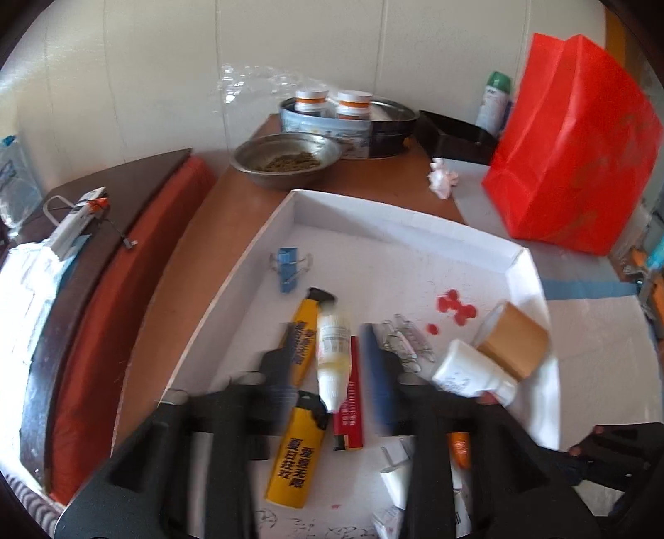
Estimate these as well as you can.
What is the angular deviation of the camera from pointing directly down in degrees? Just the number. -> 41
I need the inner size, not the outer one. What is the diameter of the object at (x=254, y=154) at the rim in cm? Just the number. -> 13.6
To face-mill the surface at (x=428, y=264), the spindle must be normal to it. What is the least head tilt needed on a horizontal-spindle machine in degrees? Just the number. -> 89
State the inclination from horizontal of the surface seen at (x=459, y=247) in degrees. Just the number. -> 82
